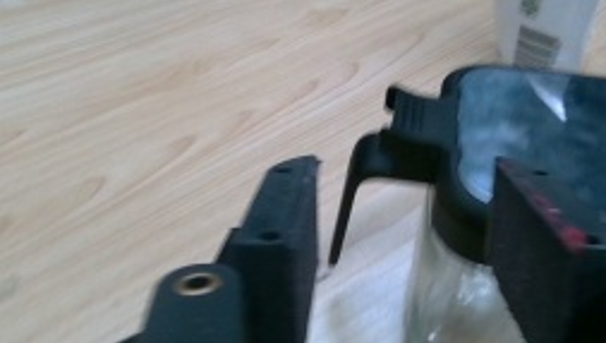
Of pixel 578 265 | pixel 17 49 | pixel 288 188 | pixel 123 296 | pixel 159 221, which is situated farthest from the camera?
pixel 17 49

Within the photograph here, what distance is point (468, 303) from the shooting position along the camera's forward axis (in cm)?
15.5

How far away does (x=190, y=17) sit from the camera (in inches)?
15.20

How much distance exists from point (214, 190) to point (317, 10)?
0.195 metres

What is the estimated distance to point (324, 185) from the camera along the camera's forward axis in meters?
0.255

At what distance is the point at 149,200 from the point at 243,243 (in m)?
0.188

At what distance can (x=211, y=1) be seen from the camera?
405mm

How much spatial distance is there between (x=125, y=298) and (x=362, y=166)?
11.6 centimetres

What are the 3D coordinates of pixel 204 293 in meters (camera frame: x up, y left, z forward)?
(-0.016, 0.012, 0.068)

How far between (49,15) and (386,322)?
0.333m

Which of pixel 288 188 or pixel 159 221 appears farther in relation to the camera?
pixel 159 221

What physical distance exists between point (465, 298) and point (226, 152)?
158 mm

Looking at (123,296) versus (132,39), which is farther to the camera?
(132,39)

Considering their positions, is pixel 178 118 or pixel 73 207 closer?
pixel 73 207

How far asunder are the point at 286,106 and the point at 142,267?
12.5cm

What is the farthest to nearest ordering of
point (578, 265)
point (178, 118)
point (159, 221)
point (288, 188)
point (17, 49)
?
1. point (17, 49)
2. point (178, 118)
3. point (159, 221)
4. point (288, 188)
5. point (578, 265)

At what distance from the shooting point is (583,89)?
0.163m

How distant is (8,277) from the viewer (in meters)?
0.223

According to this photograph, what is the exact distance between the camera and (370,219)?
0.238 meters

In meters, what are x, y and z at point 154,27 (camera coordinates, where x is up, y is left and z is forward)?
(0.100, 0.103, 0.375)

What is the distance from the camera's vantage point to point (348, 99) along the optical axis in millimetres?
308

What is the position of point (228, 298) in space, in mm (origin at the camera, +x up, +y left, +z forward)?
(-16, 9, 66)

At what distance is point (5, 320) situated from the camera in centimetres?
20.8
